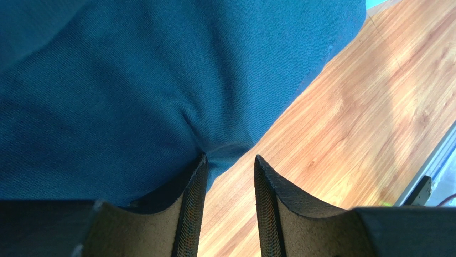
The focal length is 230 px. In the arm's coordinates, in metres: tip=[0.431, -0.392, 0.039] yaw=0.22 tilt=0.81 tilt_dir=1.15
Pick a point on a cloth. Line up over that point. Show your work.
Cloth: at (134, 80)
Going straight down, the gripper lands at: (222, 155)
Offset right in the image ≈ -0.053 m
Offset up in the image ≈ 0.051 m
Image right, in the arm's axes = (cos(yaw), sin(yaw)) = (cos(0.22), sin(0.22)) = (0.976, 0.218)
Image up, in the arm's axes = (-sin(yaw), cos(yaw)) = (-0.218, 0.976)
Move = offset right × image right + offset up × image up = -0.053 × (0.976, 0.218) + 0.051 × (-0.218, 0.976) = (-0.063, 0.038) m
Goal = tip + move = (0.431, -0.392) + (-0.063, 0.038) = (0.368, -0.354) m
Length of the move = √((-0.063)² + 0.038²) = 0.074 m
Lined up to begin with (within 0.02 m)? 0.074 ≥ 0.02, so no
